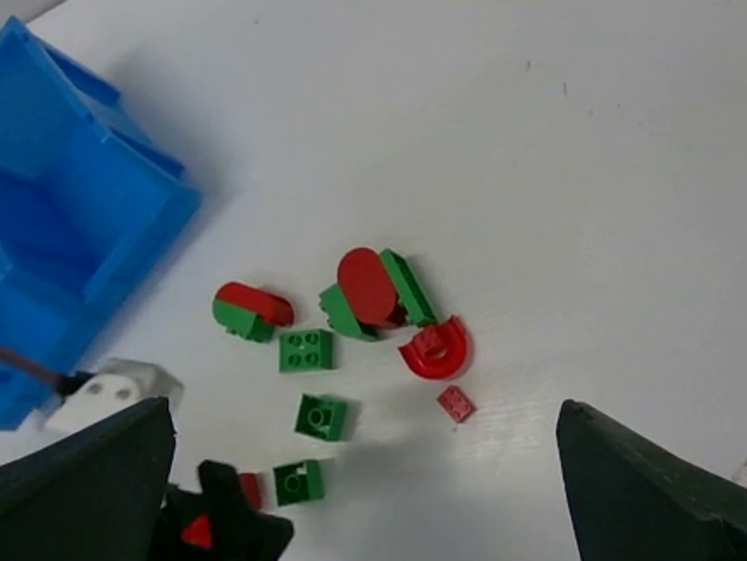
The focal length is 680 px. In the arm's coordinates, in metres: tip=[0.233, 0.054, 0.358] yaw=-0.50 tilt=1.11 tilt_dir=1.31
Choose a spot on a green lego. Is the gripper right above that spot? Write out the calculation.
Green lego: at (420, 314)
Going straight down, the gripper lands at: (604, 445)
Gap right in the picture ≈ -0.118 m
Gap up in the picture ≈ 0.094 m
Picture right, in the arm's axes = (cos(yaw), sin(yaw)) = (cos(-0.50), sin(-0.50)) = (0.878, -0.479)
Picture up, in the arm's axes = (-sin(yaw), cos(yaw)) = (0.479, 0.878)
Move = gap right × picture right + gap up × picture up = -0.118 × (0.878, -0.479) + 0.094 × (0.479, 0.878) = (-0.059, 0.139) m
Target = tip + move = (0.233, 0.054) + (-0.059, 0.139) = (0.174, 0.193) m
Distance to move = √((-0.059)² + 0.139²) = 0.151 m
Lined up (within 0.02 m)? 0.151 ≥ 0.02, so no
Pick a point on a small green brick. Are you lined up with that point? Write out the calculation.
Small green brick: at (307, 351)
Going straight down, the gripper lands at: (604, 445)
Gap right in the picture ≈ -0.222 m
Gap up in the picture ≈ 0.074 m
Picture right, in the arm's axes = (cos(yaw), sin(yaw)) = (cos(-0.50), sin(-0.50)) = (0.878, -0.479)
Picture up, in the arm's axes = (-sin(yaw), cos(yaw)) = (0.479, 0.878)
Move = gap right × picture right + gap up × picture up = -0.222 × (0.878, -0.479) + 0.074 × (0.479, 0.878) = (-0.159, 0.171) m
Target = tip + move = (0.233, 0.054) + (-0.159, 0.171) = (0.074, 0.225) m
Distance to move = √((-0.159)² + 0.171²) = 0.233 m
Lined up (within 0.02 m)? 0.233 ≥ 0.02, so no
